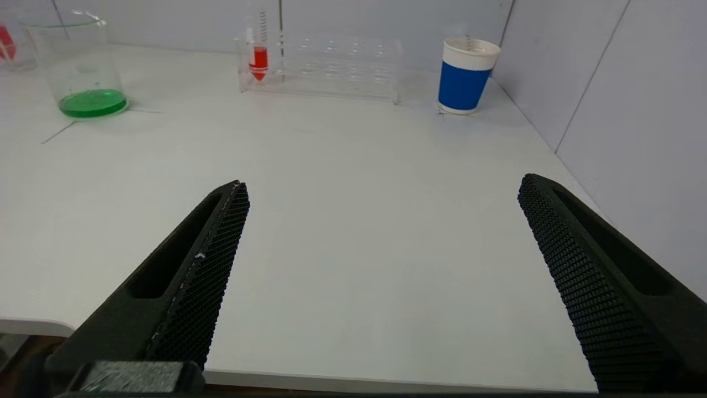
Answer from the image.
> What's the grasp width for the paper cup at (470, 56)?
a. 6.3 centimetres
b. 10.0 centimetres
a
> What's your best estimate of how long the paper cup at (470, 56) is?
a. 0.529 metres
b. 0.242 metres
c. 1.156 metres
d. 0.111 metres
d
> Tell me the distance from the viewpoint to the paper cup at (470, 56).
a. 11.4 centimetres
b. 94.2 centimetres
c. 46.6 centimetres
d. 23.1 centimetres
c
